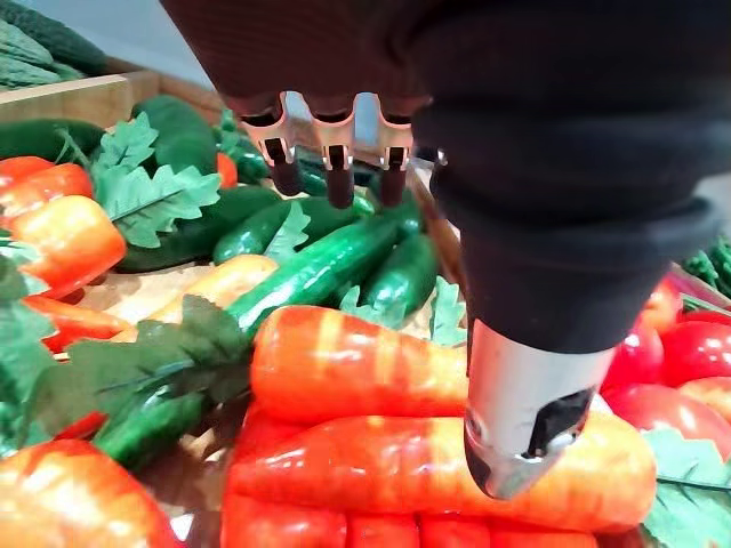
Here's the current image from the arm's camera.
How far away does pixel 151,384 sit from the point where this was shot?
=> Around 0.131 m.
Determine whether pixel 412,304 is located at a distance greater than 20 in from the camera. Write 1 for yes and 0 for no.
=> 0
